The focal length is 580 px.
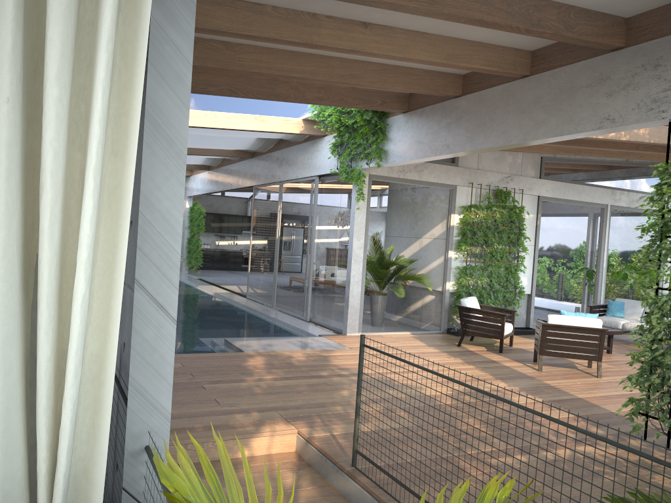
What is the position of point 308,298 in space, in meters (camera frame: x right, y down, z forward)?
(-0.50, 0.89, 10.87)

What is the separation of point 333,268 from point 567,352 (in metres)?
4.16

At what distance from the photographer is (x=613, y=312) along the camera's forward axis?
37.1 ft

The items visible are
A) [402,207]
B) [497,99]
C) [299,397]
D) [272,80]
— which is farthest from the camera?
[402,207]

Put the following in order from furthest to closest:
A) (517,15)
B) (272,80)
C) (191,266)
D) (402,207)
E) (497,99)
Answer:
(191,266) → (402,207) → (272,80) → (497,99) → (517,15)

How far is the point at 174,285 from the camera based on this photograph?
188 centimetres

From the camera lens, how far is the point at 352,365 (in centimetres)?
723

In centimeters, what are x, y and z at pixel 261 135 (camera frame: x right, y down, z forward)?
(-142, -222, 1118)

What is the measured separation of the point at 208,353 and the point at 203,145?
6615 millimetres

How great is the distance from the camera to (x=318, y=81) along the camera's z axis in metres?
6.39

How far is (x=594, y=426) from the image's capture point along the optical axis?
5331 millimetres

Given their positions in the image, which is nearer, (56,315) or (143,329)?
(56,315)

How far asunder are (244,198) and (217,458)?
67.2 feet

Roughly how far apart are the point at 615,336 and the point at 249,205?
16042 millimetres

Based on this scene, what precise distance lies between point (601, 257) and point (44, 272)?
12282 millimetres

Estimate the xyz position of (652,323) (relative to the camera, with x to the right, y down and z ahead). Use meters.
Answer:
(2.59, 0.59, 4.75)

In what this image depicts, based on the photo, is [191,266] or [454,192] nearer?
[454,192]

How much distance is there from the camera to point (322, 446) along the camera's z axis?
14.2 feet

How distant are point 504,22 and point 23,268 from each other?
13.3 feet

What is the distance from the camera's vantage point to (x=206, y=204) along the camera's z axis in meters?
23.6

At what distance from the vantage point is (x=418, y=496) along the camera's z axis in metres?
3.32

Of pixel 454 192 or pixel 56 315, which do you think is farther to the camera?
pixel 454 192

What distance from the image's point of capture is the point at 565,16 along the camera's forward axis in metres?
4.80
